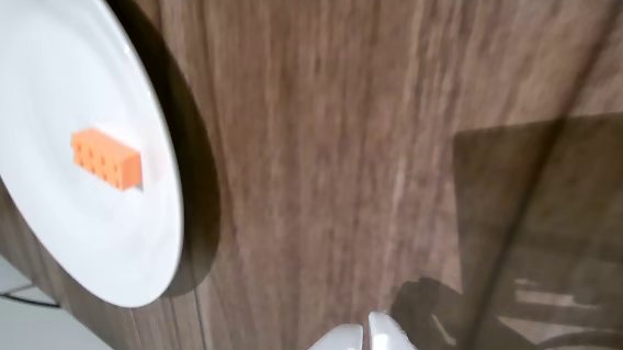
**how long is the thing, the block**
approx. 1.5 inches

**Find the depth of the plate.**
approx. 7.4 inches

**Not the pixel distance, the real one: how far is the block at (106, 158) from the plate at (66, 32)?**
approx. 2.7 inches

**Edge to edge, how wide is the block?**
approx. 0.8 inches

